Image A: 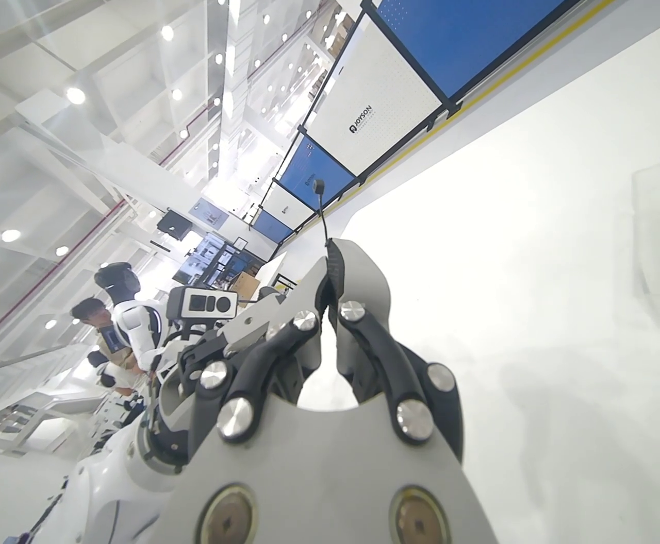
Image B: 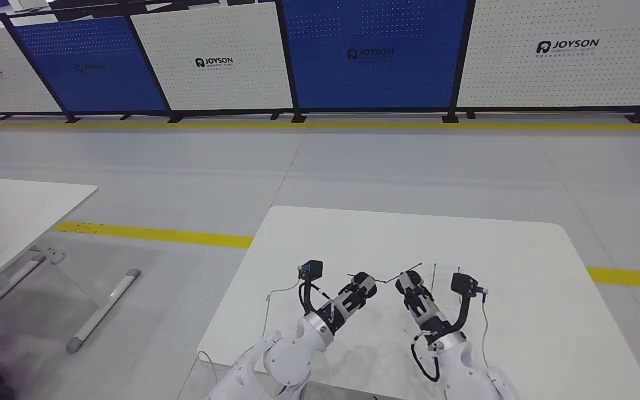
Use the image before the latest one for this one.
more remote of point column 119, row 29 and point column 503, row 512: point column 119, row 29
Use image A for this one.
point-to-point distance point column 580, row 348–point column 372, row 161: 124.5 inches
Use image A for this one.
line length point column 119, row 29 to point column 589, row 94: 187.7 inches
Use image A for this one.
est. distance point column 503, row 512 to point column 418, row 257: 10.4 inches
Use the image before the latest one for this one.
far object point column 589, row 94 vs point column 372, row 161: point column 372, row 161
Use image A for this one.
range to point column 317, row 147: 125.3 inches
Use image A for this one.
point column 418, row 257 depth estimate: 14.0 inches
